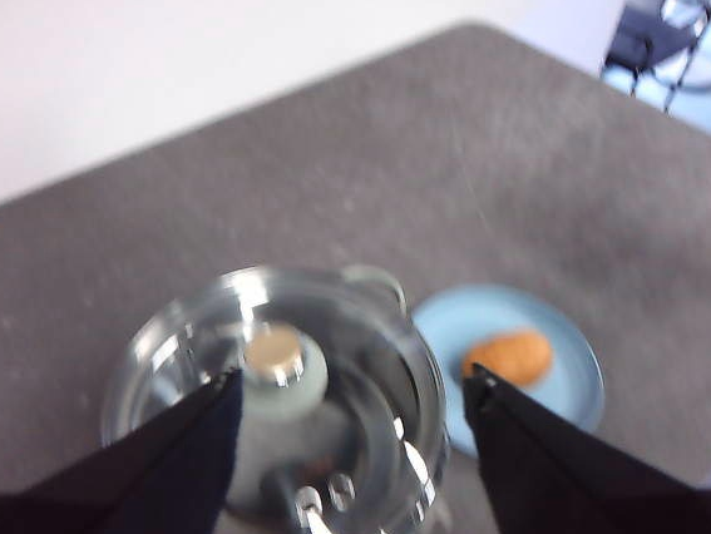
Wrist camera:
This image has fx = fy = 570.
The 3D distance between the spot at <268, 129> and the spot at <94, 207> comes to 27.8 cm.
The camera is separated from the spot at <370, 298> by 48.7 cm.
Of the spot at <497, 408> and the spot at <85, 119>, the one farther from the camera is the spot at <85, 119>.
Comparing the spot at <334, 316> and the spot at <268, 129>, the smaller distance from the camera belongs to the spot at <334, 316>.
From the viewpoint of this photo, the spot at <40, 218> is 71.7 cm away.
